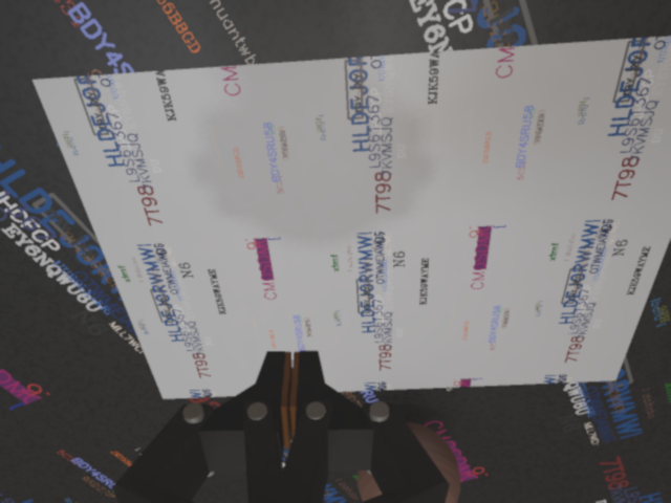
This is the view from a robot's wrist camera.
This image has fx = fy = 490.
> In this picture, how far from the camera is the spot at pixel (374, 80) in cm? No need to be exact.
The spot at pixel (374, 80) has a depth from the camera of 21 centimeters.
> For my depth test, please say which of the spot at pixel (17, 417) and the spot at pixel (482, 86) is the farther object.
Comparing the spot at pixel (17, 417) with the spot at pixel (482, 86), the object at greater depth is the spot at pixel (17, 417).
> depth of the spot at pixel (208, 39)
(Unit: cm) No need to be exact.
The picture puts the spot at pixel (208, 39) at a depth of 20 centimeters.
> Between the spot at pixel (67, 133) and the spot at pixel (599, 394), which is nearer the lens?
Between the spot at pixel (67, 133) and the spot at pixel (599, 394), the nearer to the camera turns out to be the spot at pixel (67, 133).
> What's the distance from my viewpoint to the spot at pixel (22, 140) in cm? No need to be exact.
The z-distance from the camera to the spot at pixel (22, 140) is 23 centimeters.
